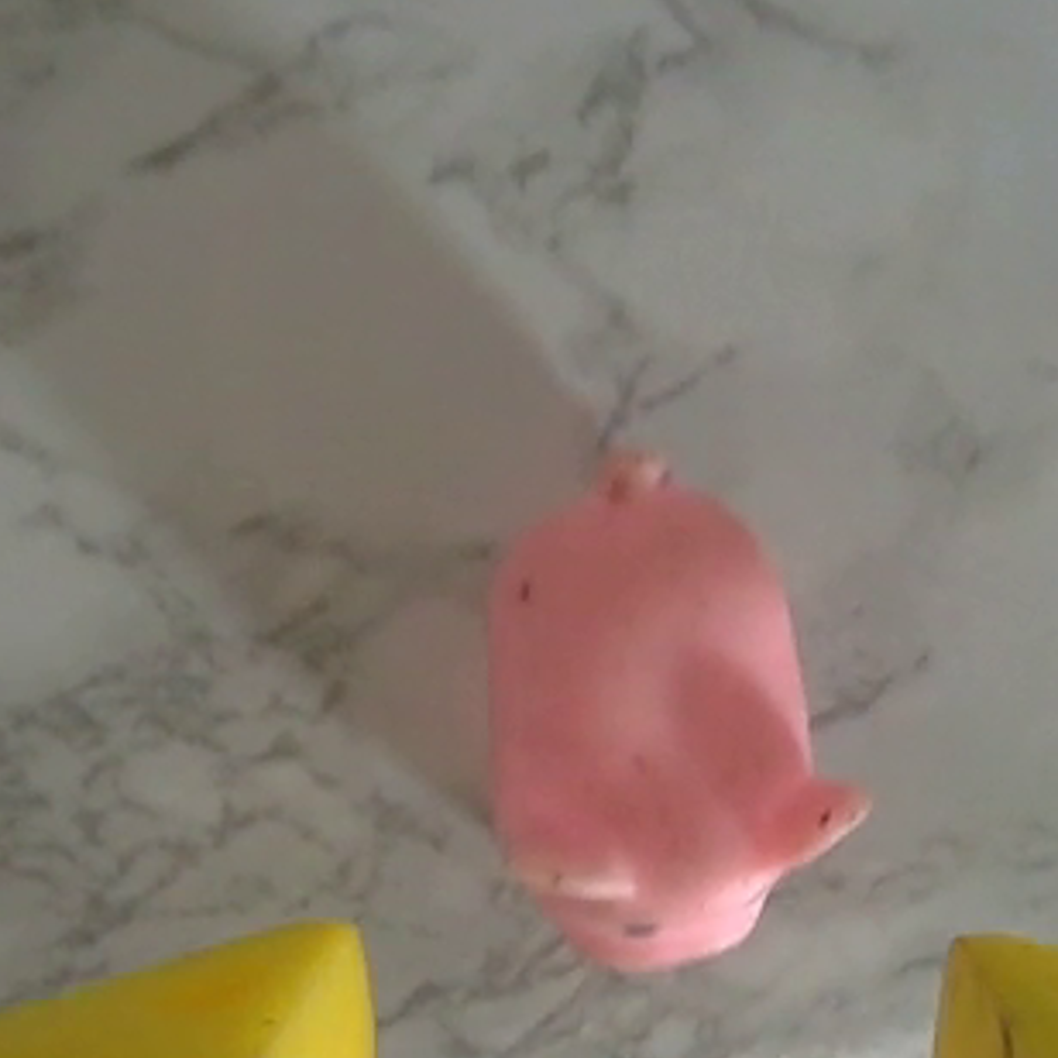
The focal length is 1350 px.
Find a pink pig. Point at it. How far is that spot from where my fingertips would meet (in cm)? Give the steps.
Where the fingertips would meet: pixel (661, 1000), depth ≈ 9.5 cm
Pink pig: pixel (657, 791), depth ≈ 11.8 cm
Forward = object depth - fingertip depth = 11.8 - 9.5 = 2.3 cm
Right of the fingertips ≈ 0.0 cm
Down from the fingertips ≈ -1.1 cm
Distance = sqrt(forward^2 + right^2 + down^2) = sqrt(2.3^2 + 0.0^2 + (-1.1)^2) = 2.5 cm
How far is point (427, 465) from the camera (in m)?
0.14
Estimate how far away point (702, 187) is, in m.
0.14
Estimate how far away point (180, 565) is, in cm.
13.3
